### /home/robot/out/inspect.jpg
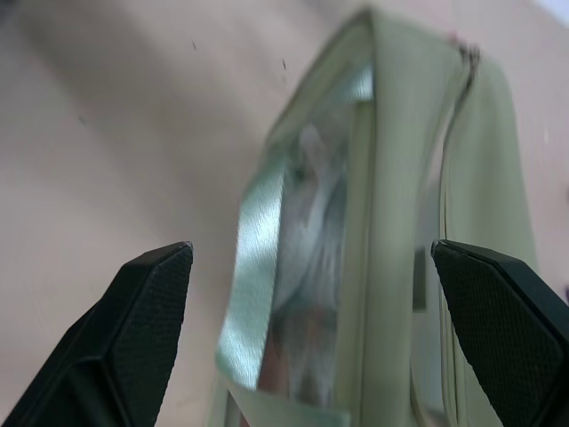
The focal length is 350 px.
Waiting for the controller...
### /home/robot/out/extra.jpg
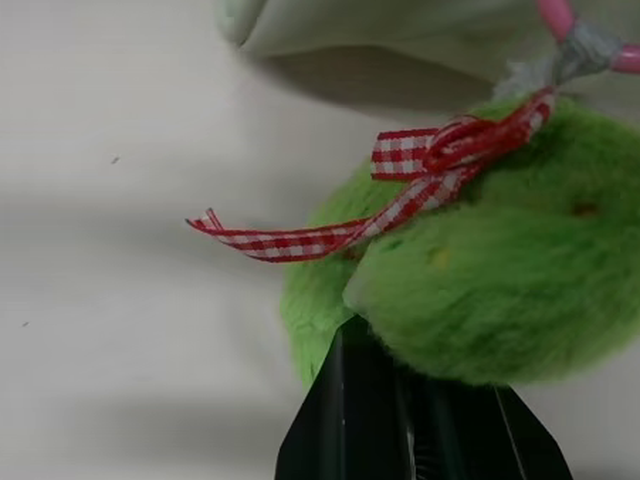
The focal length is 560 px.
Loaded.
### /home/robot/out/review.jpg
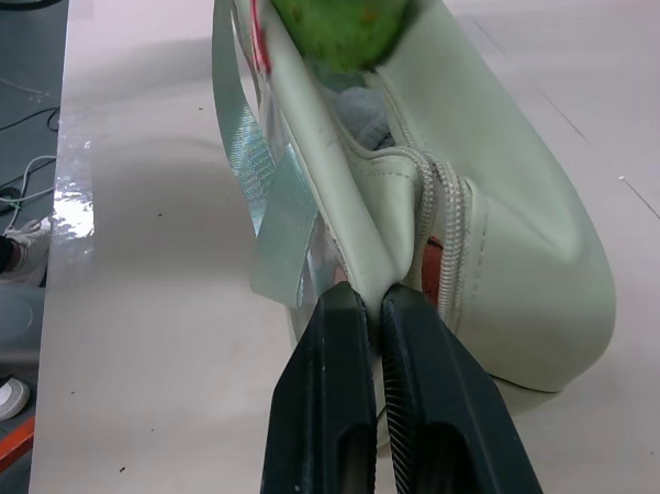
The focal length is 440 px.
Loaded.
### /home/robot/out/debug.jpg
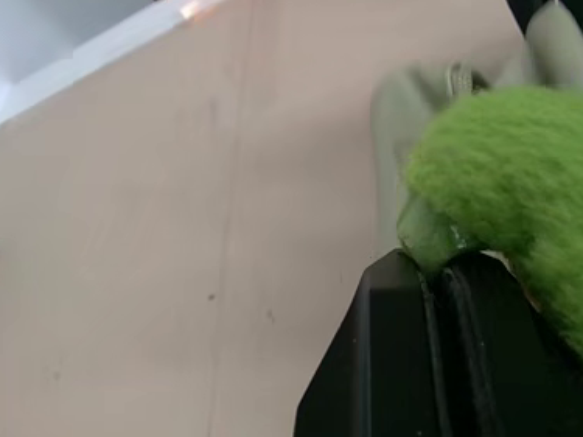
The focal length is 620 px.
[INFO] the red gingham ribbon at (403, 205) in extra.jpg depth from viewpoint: 7 cm
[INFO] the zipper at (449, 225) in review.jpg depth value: 11 cm
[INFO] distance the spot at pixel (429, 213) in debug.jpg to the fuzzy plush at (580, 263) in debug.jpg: 2 cm
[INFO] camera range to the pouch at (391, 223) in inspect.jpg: 10 cm
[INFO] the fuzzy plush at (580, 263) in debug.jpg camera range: 7 cm
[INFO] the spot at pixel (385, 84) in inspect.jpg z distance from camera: 12 cm
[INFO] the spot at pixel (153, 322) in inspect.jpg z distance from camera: 7 cm
